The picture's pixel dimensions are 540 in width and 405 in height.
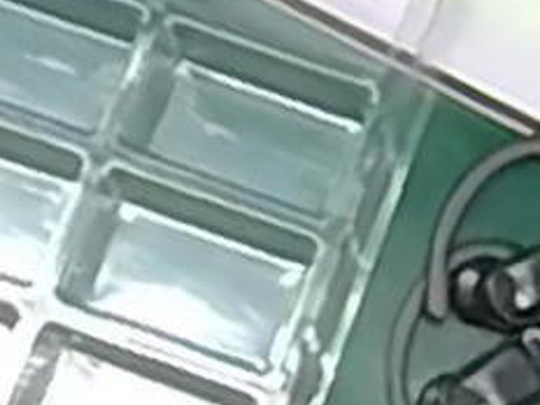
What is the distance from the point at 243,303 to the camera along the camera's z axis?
386 millimetres

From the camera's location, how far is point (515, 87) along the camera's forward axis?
399 millimetres

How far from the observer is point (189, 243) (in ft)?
1.284

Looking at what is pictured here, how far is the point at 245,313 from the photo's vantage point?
0.384m

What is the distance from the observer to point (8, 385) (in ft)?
1.201

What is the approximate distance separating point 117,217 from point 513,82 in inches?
3.98

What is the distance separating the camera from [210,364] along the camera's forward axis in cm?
36.7

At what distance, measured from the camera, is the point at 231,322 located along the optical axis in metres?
0.383

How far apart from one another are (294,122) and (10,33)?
7.6 cm

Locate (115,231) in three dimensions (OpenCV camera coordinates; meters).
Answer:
(-0.037, 0.007, 0.391)

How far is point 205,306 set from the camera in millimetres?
385

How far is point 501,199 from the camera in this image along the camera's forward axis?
38.9 cm

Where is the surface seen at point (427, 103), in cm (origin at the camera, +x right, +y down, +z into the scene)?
(3.8, -2.4, 39.6)

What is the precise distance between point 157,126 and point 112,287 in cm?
4.0

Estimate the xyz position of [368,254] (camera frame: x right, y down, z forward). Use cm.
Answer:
(2.3, 1.2, 38.8)
